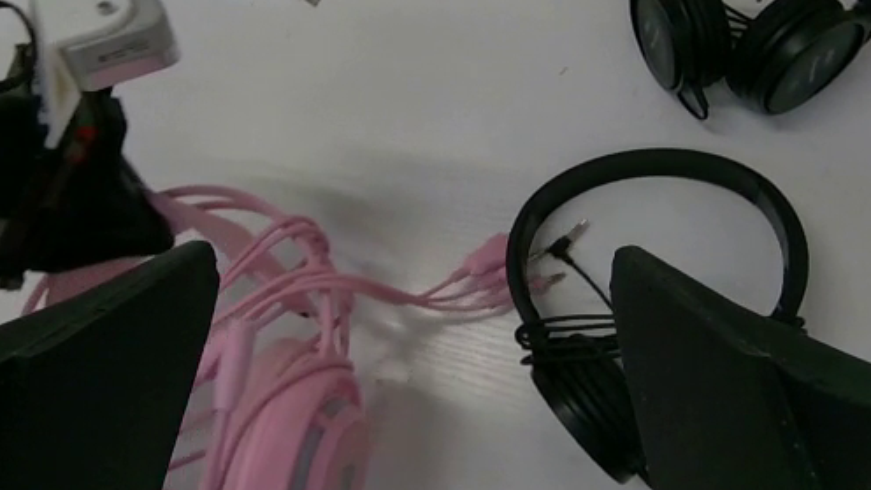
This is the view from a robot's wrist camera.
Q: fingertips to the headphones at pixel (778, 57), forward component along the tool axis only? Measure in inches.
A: 7.3 in
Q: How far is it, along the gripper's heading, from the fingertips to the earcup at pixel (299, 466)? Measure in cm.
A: 0.8 cm
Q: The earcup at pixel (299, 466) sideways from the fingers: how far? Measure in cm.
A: 5.1 cm to the left
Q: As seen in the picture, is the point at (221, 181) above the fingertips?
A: yes
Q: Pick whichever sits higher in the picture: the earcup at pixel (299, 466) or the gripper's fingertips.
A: the gripper's fingertips
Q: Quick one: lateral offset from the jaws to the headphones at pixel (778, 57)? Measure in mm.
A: 177 mm to the right
